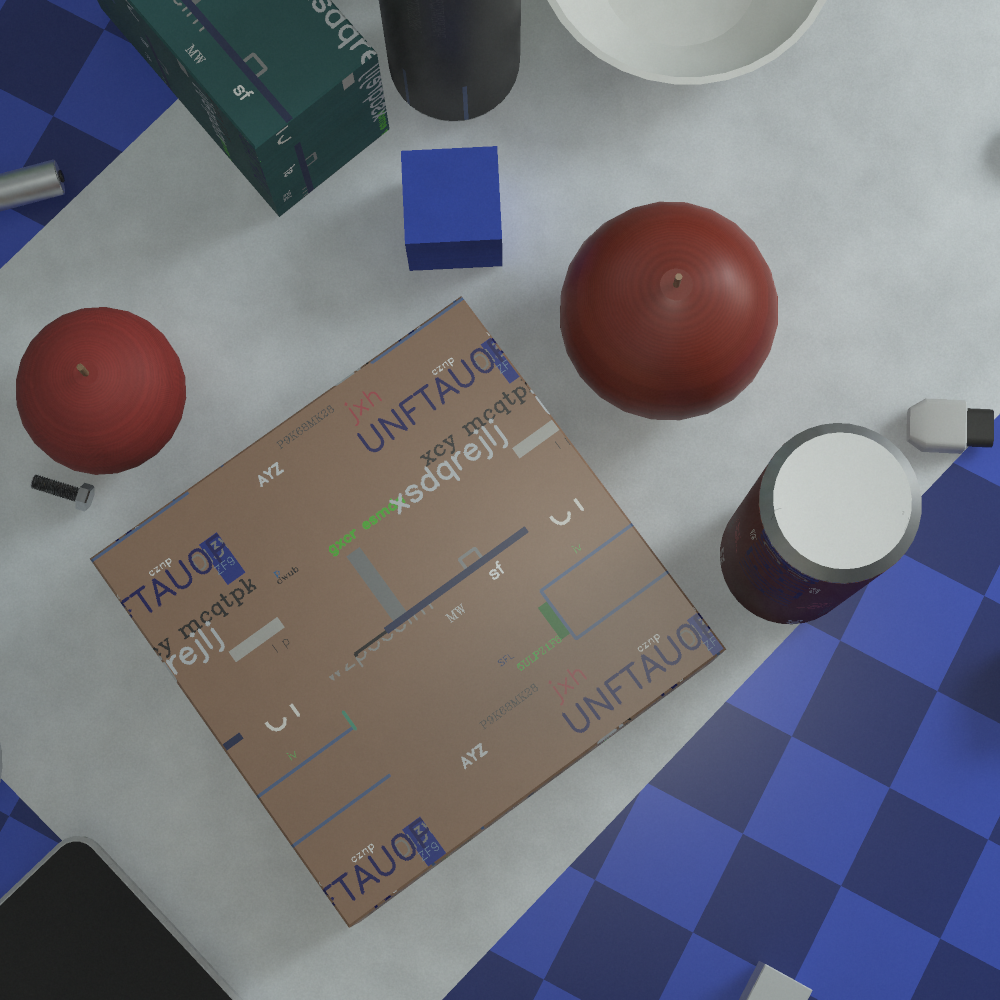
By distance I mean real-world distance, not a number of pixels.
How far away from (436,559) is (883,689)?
185mm

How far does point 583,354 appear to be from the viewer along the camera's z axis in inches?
29.77

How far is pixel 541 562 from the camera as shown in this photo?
738mm

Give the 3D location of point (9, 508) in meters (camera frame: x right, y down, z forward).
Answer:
(-0.192, 0.003, 0.801)

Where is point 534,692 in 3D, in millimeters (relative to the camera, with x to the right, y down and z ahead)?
(12, 69, 730)

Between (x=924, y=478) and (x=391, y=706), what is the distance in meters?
0.23

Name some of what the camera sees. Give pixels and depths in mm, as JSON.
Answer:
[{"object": "block", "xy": [452, 208], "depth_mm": 782}, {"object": "box", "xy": [407, 610], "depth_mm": 735}]

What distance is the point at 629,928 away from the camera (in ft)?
2.54

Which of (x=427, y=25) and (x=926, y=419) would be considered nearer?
(x=427, y=25)

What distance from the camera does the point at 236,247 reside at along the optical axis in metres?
0.82

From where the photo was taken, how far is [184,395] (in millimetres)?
777

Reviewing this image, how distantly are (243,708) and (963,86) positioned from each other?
38.2 centimetres

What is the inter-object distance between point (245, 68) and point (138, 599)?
0.644 ft

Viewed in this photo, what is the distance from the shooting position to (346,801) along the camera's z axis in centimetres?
72.4

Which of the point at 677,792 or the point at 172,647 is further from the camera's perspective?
the point at 677,792

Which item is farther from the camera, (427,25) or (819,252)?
(819,252)

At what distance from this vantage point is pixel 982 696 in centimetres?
78.8

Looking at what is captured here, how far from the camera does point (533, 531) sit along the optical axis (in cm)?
74.0
